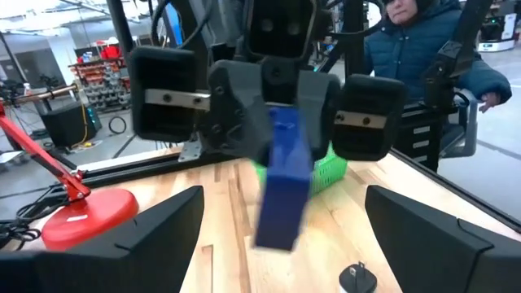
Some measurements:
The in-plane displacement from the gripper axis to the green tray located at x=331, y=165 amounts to 0.105 m right and 0.123 m down.
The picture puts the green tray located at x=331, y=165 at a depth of 0.445 m.
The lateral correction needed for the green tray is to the right.
